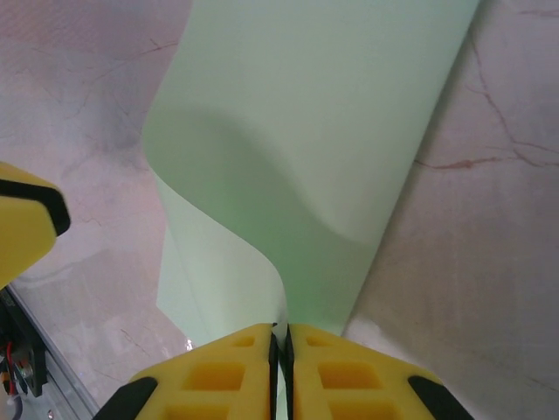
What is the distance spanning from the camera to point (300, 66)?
0.330 feet

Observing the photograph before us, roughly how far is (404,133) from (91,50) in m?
0.173

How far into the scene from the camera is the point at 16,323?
1.168ft

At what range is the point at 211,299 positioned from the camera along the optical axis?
146mm

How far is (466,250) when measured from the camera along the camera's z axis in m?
0.080

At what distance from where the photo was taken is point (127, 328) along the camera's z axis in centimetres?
20.6

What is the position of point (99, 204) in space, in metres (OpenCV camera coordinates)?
(-0.105, -0.004, 0.203)

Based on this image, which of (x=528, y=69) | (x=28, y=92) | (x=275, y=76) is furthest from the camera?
(x=28, y=92)

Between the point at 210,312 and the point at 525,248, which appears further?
the point at 210,312

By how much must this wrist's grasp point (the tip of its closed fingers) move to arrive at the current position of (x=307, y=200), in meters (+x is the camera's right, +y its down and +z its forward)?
(0.008, -0.038, 0.014)

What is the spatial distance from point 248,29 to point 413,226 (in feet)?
0.263

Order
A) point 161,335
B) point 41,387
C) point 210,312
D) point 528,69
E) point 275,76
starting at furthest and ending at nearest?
point 41,387
point 161,335
point 210,312
point 275,76
point 528,69

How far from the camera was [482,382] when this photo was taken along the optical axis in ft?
0.271

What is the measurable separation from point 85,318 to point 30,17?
209 mm

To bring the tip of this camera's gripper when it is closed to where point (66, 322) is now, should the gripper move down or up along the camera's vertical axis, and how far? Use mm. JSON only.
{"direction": "down", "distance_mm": 56}

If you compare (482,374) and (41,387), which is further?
(41,387)

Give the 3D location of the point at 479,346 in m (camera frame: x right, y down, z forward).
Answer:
(0.049, 0.033, 0.082)

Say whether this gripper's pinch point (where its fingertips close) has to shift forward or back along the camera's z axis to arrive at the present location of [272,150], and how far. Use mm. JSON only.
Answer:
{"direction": "forward", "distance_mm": 20}

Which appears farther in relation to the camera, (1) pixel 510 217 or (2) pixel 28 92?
(2) pixel 28 92

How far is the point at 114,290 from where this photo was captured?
0.209m

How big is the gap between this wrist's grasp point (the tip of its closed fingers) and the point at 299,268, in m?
0.026

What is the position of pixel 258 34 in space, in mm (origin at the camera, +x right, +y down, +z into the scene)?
(-5, -56, 108)

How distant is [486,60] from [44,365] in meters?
0.430

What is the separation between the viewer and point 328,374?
6.9 cm

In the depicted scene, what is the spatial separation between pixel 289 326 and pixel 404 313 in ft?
0.105

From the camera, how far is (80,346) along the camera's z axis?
266mm

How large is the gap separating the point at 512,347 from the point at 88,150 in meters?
0.216
